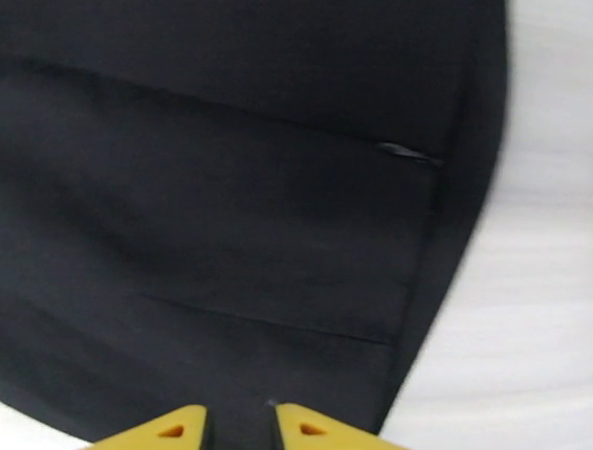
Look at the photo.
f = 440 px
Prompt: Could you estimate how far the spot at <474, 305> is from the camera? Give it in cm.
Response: Somewhere near 17.4 centimetres.

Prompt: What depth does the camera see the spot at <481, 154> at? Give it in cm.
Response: 16.4 centimetres.

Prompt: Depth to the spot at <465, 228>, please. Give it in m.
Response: I'd say 0.169 metres.

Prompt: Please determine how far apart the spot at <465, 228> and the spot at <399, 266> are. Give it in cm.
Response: 3.1 centimetres or so.

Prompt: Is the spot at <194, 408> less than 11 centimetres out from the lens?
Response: yes

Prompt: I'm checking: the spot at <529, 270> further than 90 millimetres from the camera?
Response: yes

